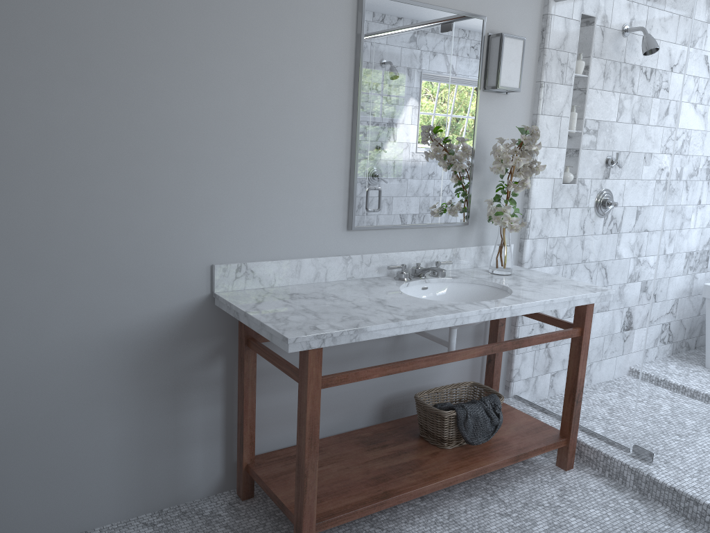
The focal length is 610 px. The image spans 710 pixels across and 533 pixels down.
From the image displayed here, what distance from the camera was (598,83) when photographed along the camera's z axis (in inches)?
241

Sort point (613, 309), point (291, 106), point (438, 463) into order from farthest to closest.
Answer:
point (613, 309)
point (438, 463)
point (291, 106)

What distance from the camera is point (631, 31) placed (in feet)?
20.2

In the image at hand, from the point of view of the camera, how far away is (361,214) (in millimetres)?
2679

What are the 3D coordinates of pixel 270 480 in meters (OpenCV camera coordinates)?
(-0.33, 0.83, 2.40)

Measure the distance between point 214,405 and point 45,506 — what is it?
26.8 inches

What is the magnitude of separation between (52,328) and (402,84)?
169cm

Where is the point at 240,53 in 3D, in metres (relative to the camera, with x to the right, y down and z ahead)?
(-0.42, -0.79, 2.28)

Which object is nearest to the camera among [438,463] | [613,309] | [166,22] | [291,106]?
[166,22]

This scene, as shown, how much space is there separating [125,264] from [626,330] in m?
4.66

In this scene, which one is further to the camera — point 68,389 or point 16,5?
point 68,389

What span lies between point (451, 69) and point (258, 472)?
1940mm

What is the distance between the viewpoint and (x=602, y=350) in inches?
216

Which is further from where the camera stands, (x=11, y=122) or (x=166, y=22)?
(x=166, y=22)

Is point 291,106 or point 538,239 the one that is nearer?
point 291,106

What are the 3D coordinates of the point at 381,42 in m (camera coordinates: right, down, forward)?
(0.11, -0.93, 2.57)

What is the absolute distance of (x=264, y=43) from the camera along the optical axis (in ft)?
7.61

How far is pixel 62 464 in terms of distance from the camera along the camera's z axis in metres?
2.21

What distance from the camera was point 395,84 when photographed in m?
2.65

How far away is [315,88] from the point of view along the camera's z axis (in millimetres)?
2474

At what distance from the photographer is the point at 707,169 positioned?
5.83 m

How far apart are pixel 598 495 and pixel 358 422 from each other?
1113mm

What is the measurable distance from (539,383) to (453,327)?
348 cm
